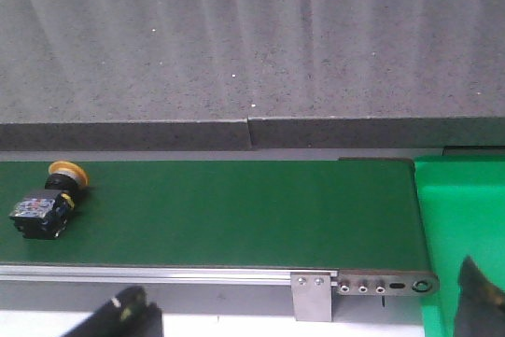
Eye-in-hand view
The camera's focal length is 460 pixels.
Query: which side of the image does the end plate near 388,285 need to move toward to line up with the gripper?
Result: left
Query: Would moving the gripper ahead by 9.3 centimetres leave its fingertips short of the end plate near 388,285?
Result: yes
